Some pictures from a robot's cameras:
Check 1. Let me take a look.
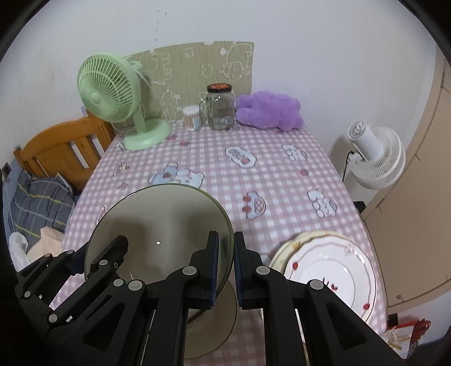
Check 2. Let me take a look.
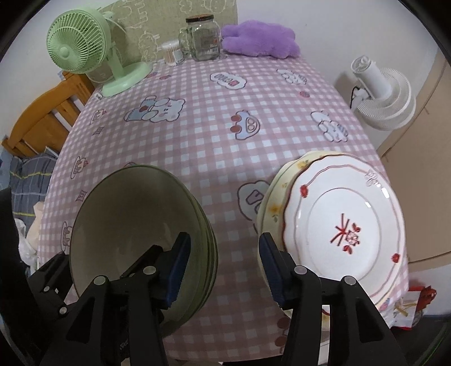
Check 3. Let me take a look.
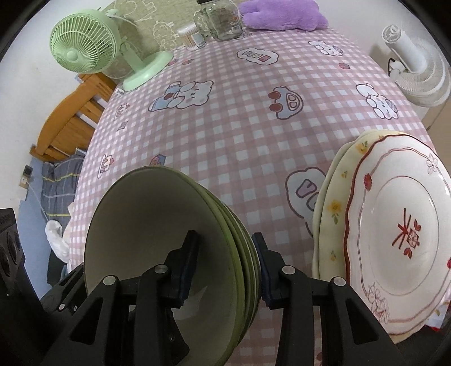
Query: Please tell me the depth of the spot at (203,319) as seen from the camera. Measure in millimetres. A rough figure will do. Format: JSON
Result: {"estimate_mm": 100}
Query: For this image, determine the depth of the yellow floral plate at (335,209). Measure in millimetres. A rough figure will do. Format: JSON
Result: {"estimate_mm": 107}
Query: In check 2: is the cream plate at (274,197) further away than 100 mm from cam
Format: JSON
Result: {"estimate": true}
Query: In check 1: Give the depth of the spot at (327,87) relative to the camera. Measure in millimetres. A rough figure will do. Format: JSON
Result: {"estimate_mm": 478}
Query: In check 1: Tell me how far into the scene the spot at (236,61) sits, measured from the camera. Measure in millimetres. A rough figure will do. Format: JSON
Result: {"estimate_mm": 432}
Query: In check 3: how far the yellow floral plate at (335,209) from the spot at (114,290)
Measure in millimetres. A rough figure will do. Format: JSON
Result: {"estimate_mm": 144}
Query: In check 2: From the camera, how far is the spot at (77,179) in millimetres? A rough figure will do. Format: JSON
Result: {"estimate_mm": 245}
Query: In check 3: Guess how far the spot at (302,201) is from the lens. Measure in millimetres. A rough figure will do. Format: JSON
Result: {"estimate_mm": 156}
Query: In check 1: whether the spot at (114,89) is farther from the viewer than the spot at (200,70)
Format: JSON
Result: {"estimate": false}
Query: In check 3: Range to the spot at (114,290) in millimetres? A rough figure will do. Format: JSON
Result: {"estimate_mm": 58}
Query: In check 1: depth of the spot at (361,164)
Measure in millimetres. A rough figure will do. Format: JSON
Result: {"estimate_mm": 534}
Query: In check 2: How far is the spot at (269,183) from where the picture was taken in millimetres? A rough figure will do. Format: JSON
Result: {"estimate_mm": 216}
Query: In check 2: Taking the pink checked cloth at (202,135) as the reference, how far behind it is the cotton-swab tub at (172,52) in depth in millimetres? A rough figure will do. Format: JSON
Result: {"estimate_mm": 81}
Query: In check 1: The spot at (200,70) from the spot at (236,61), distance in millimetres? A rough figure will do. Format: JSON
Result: {"estimate_mm": 117}
